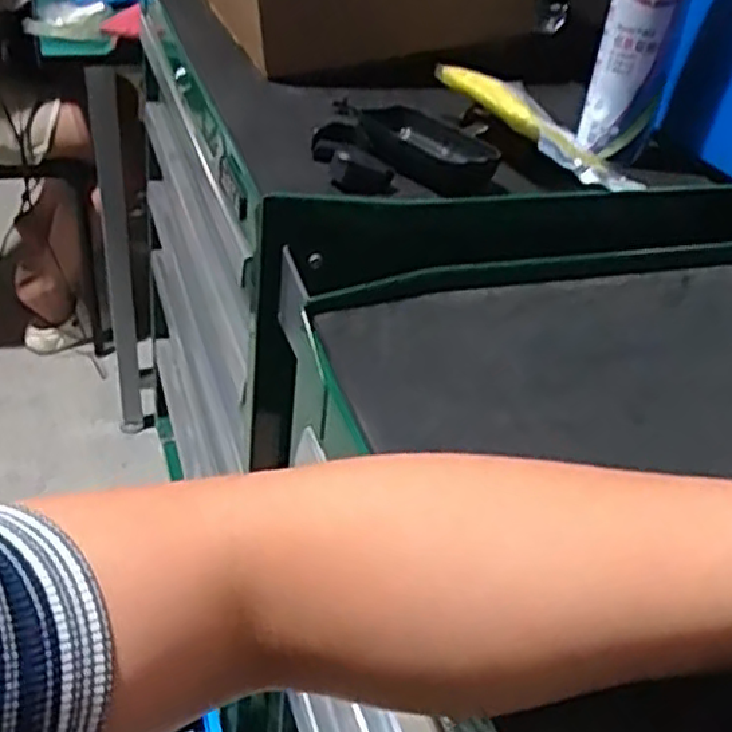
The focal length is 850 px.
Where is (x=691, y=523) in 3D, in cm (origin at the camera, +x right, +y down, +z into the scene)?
(9.6, 4.7, 25.9)

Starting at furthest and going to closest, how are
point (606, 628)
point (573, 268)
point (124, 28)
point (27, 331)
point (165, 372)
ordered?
1. point (27, 331)
2. point (165, 372)
3. point (124, 28)
4. point (573, 268)
5. point (606, 628)

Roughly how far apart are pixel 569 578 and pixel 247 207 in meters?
0.413

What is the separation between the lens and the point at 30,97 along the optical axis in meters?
1.517

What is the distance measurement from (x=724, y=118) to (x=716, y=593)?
514 mm

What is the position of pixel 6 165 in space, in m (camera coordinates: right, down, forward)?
(-0.702, -0.391, 1.617)

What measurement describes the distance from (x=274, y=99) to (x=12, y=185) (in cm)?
115.3

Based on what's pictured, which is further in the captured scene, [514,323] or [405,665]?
[514,323]

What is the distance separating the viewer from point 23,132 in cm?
154.0

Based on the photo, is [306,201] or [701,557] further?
[306,201]

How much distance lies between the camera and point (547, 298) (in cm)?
48.7

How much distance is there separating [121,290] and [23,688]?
66.07 inches

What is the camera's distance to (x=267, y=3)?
709 millimetres

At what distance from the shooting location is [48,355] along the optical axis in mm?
1887

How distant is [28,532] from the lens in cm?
22.9

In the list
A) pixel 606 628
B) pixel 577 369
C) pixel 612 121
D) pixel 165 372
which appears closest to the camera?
pixel 606 628

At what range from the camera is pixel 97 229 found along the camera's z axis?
1.711 metres

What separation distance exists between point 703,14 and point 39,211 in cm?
181.1

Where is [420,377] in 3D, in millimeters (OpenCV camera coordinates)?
(26, 6, 422)

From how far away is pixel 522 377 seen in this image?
1.427 ft

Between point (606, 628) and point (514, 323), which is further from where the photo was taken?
point (514, 323)

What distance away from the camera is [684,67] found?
26.02 inches

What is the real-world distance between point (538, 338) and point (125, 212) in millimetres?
1354
